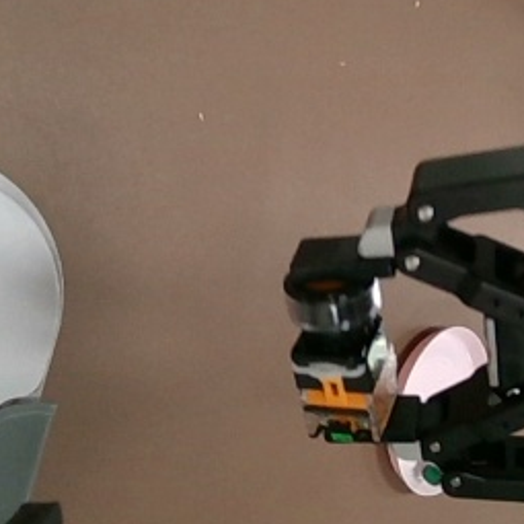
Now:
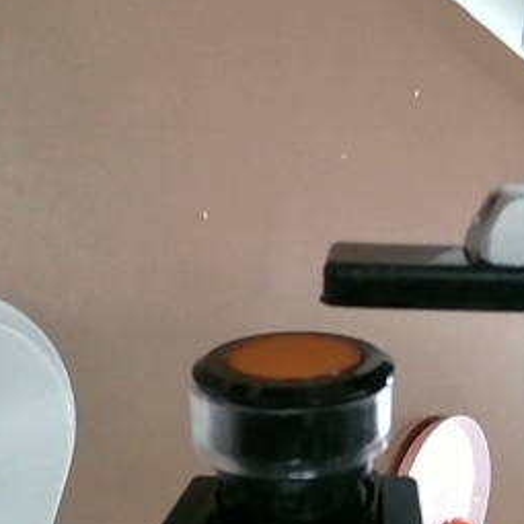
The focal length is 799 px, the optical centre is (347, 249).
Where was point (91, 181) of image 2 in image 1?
[86, 77]
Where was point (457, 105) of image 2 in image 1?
[459, 17]
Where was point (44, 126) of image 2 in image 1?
[37, 20]
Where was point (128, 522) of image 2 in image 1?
[129, 410]
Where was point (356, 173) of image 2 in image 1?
[355, 81]
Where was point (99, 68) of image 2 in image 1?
out of view
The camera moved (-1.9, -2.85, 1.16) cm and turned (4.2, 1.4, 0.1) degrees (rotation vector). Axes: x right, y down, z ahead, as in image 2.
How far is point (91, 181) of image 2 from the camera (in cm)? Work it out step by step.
Same point in image 1: (86, 77)
Lens distortion: small
Without the rotation = (86, 77) rotated by (-4.2, -1.4, -0.1) degrees = (68, 137)
Shift in y = 137 - 181 = -44 px
Pixels from centre = 137 - 249 = -112 px
Depth = (focal length × move down - pixels from centre × move ahead) / shift = (799 × (-2.85) - (-112) × 1.16) / (-44) = (-2277.15 - (-129.92)) / (-44) = -2147.23 / (-44) = 48.8 cm
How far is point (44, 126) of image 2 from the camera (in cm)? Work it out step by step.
Same point in image 1: (37, 20)
Lens distortion: small
Without the rotation = (37, 20) rotated by (-4.2, -1.4, -0.1) degrees = (20, 81)
Shift in y = 81 - 126 = -45 px
Pixels from centre = 81 - 249 = -168 px
Depth = (focal length × move down - pixels from centre × move ahead) / shift = (799 × (-2.85) - (-168) × 1.16) / (-45) = (-2277.15 - (-194.88)) / (-45) = -2082.27 / (-45) = 46.3 cm
